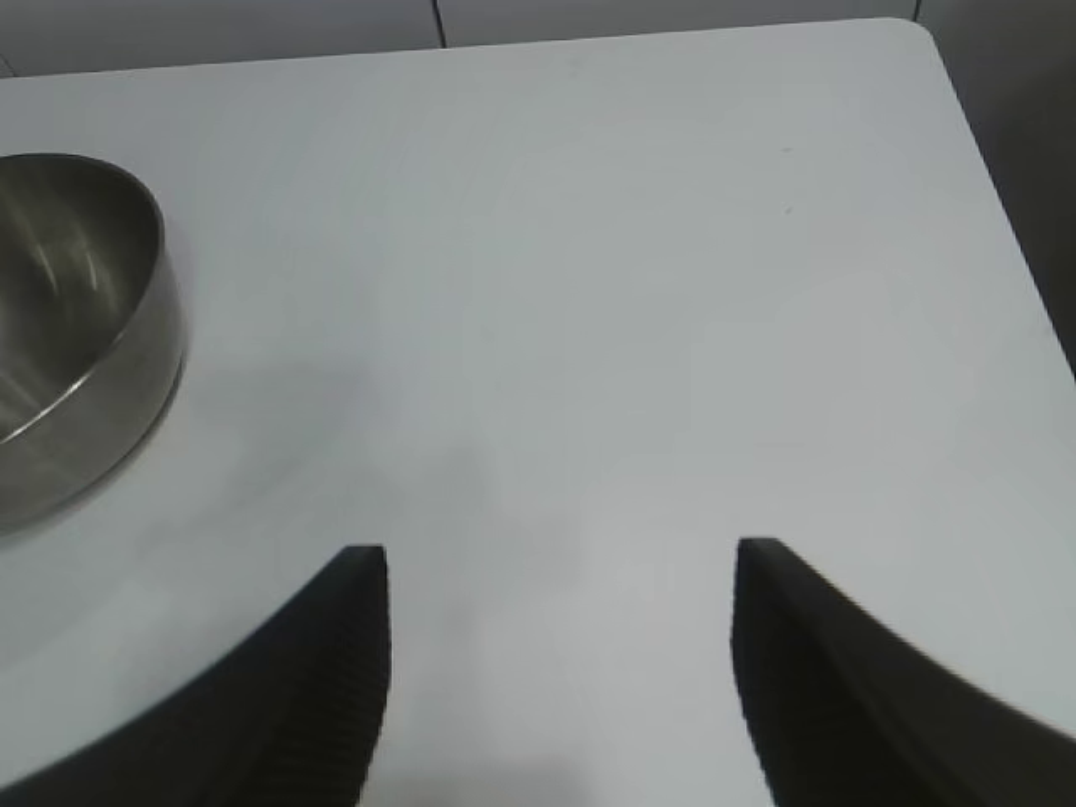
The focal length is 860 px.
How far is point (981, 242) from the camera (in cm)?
45.6
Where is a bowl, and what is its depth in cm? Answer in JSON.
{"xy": [91, 323], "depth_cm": 43.8}
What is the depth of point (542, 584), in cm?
33.9
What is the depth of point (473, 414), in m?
0.397
